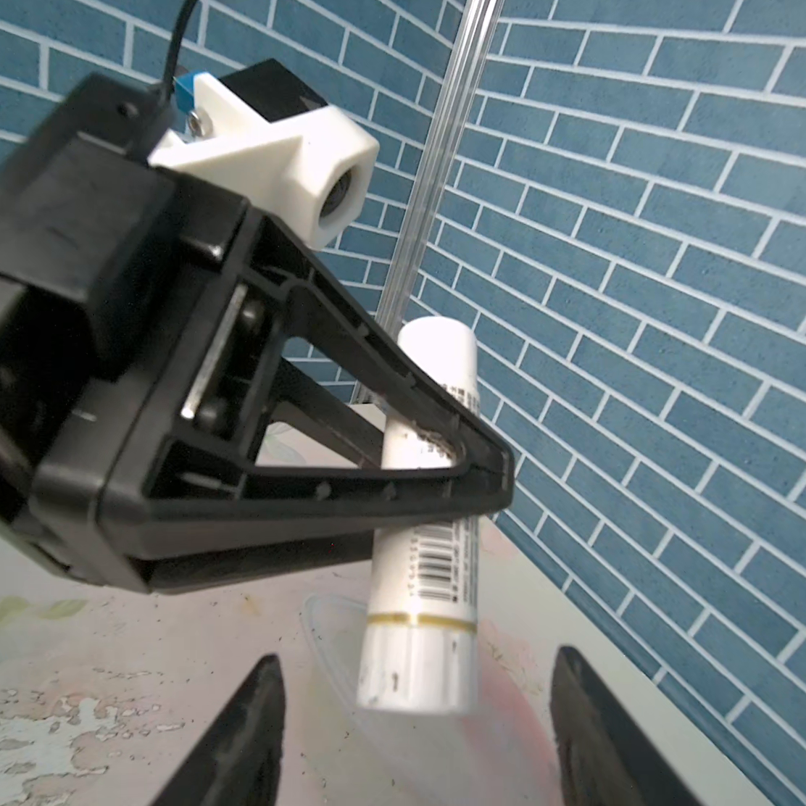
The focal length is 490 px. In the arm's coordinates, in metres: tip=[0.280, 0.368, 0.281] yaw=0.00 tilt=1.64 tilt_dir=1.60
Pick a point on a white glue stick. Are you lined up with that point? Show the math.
White glue stick: at (419, 542)
Going straight down, the gripper lands at: (404, 680)
Offset right in the picture ≈ -0.002 m
Offset up in the picture ≈ 0.019 m
Picture right, in the arm's axes = (cos(yaw), sin(yaw)) = (cos(0.00), sin(0.00)) = (1.000, 0.000)
Picture up, in the arm's axes = (-sin(yaw), cos(yaw)) = (0.000, 1.000)
Move = offset right · picture right + offset up · picture up = -0.002 · (1.000, 0.000) + 0.019 · (0.000, 1.000) = (-0.002, 0.019) m
Goal = tip + move = (0.280, 0.368) + (-0.002, 0.019) = (0.278, 0.387) m
Distance to move = √((-0.002)² + 0.019²) = 0.019 m
Lined up (within 0.02 m)? 0.019 < 0.02, so yes
